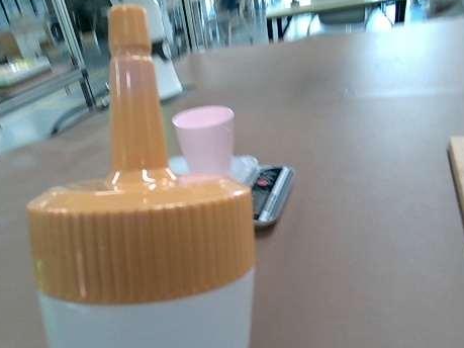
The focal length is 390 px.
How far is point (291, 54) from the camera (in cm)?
130.5
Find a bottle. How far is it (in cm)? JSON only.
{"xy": [144, 251], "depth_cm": 7.0}
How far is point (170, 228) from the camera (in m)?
0.071
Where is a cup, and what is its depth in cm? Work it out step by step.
Location: (204, 127)
Edges: (178, 140), (234, 140)
Size in pixels = 234 − 178 = 56 px
True size ≈ 7.0 cm
Depth = focal length × true size / size in pixels = 390 × 7.0 / 56 = 48.8 cm
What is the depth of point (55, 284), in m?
0.075
